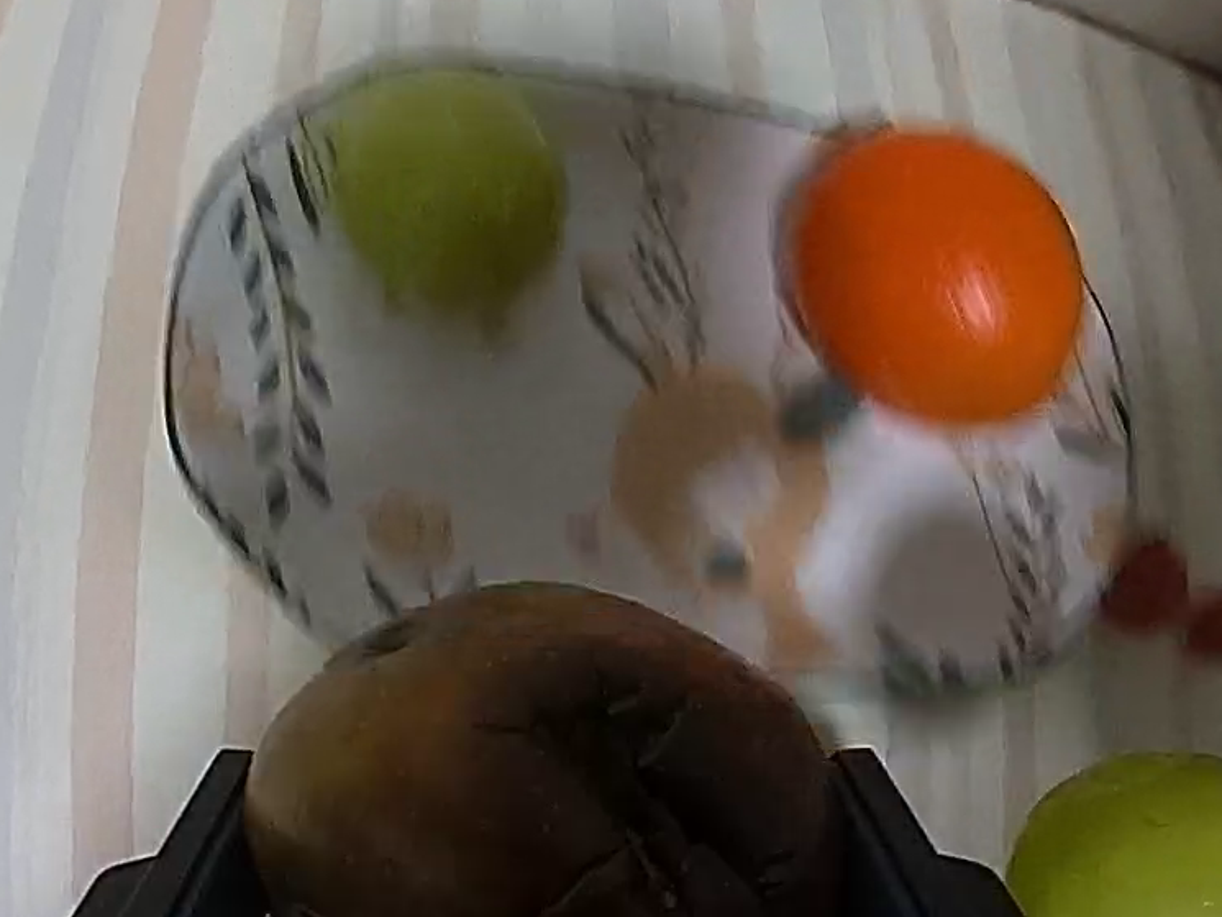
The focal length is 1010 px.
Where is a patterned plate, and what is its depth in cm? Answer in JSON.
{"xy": [338, 469], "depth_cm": 23.6}
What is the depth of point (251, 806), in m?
0.100
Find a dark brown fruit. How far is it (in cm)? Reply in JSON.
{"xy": [543, 863], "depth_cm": 8.5}
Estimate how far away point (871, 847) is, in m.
0.093
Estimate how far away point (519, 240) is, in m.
0.216
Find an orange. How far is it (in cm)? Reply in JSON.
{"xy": [937, 273], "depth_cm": 21.7}
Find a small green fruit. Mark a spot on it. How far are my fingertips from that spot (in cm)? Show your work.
Where the fingertips would meet: pixel (538, 761), depth ~ 13.1 cm
Small green fruit: pixel (445, 199), depth ~ 20.7 cm
Ahead = object depth - fingertip depth = 20.7 - 13.1 = 7.6 cm
Right of the fingertips ~ -2.0 cm
Down from the fingertips ~ -9.8 cm
Distance = sqrt(ahead**2 + right**2 + down**2) = sqrt(7.6**2 + (-2.0)**2 + (-9.8)**2) = 12.6 cm
